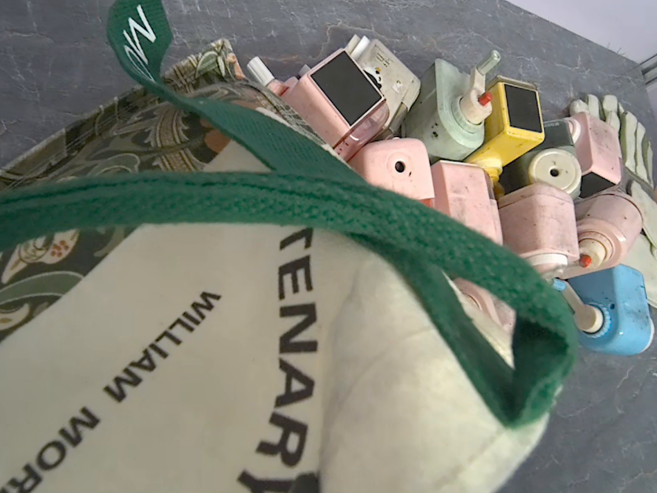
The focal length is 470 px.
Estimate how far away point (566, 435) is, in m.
0.464
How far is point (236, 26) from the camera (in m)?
0.406
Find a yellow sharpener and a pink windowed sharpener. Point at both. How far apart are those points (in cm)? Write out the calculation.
Yellow sharpener: pixel (513, 133), depth ≈ 40.3 cm
Pink windowed sharpener: pixel (393, 162), depth ≈ 32.8 cm
Gap across the image ≈ 12.1 cm
Depth gap = 40.3 − 32.8 = 7.5 cm
Distance = √(gap across the image² + depth gap²) = √(12.1² + 7.5²) = 14.2 cm
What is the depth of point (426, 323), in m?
0.093
